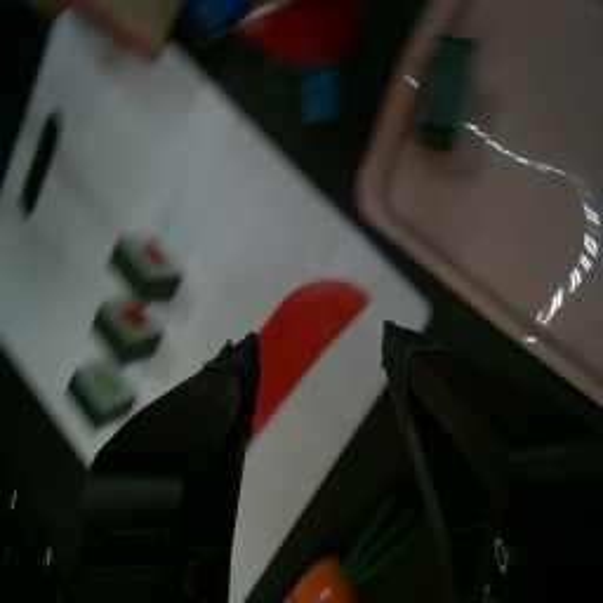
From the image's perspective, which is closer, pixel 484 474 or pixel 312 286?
pixel 484 474

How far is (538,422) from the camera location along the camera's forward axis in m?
0.08

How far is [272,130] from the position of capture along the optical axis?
0.856ft

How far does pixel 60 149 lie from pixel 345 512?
0.33 m

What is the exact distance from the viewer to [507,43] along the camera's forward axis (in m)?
0.21

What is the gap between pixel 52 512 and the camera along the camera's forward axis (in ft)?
1.16

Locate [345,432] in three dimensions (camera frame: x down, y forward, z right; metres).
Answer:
(0.067, 0.256, 0.029)

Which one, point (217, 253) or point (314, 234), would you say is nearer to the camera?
point (314, 234)

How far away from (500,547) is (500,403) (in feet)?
0.07

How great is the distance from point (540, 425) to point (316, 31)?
0.569 ft

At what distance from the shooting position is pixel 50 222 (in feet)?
1.09

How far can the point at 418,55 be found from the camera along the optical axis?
22.0cm

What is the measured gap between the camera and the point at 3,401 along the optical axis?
1.200 ft

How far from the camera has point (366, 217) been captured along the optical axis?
9.58 inches

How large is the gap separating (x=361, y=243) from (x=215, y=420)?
173mm

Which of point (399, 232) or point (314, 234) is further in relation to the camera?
point (314, 234)

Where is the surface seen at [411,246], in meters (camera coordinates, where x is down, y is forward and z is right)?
(-0.026, 0.226, 0.066)

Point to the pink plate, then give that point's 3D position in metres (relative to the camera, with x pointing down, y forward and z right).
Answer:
[505, 215], at (-0.039, 0.217, 0.120)
